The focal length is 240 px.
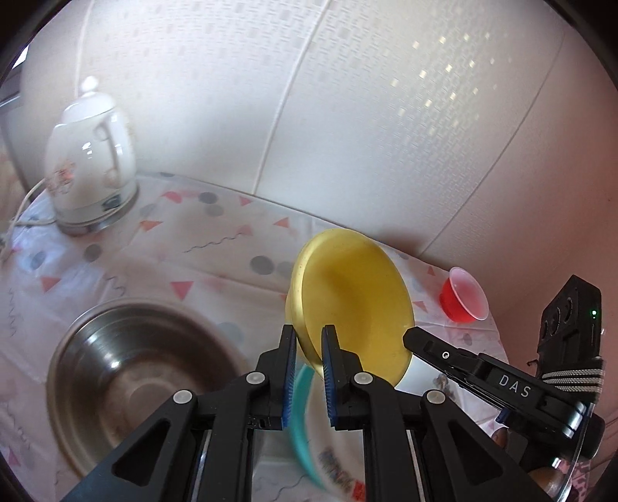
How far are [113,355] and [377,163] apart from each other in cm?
43.1

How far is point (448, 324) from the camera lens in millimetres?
363

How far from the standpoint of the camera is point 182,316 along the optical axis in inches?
6.51

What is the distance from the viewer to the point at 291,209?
40.2 cm

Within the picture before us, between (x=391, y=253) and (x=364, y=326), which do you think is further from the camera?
(x=391, y=253)

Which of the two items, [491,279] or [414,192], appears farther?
[491,279]

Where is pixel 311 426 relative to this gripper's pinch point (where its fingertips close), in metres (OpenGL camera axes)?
(0.003, -0.083, -0.019)

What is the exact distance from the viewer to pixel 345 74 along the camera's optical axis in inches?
9.32

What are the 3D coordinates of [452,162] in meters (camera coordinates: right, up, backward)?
(0.258, 0.190, -0.333)

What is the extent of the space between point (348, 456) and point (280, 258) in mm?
250

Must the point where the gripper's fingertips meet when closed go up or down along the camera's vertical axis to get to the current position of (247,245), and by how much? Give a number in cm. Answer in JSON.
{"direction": "up", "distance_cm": 6.7}

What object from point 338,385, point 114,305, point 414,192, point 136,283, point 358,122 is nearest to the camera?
point 338,385

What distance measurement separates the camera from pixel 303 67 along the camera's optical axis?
0.229 m

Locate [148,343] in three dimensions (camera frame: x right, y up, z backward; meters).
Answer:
(-0.139, -0.065, -0.166)

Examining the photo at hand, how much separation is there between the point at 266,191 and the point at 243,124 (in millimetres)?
124

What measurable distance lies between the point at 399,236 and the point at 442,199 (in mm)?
121

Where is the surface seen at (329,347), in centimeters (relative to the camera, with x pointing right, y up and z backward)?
(1.0, -3.5, -10.1)

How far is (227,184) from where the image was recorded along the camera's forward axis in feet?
1.205

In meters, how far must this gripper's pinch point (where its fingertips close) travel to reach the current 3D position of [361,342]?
0.071

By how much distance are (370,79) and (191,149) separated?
28.9 cm

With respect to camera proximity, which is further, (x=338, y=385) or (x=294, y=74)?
(x=294, y=74)

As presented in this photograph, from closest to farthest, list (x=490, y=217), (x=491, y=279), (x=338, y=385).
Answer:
(x=338, y=385), (x=490, y=217), (x=491, y=279)

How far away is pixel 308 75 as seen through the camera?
238mm

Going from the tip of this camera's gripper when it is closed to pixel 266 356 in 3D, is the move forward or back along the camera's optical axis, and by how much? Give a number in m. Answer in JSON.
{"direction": "back", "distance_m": 0.037}

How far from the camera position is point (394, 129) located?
0.299 metres

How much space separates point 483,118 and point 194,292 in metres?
0.509

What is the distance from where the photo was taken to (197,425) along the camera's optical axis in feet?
0.203
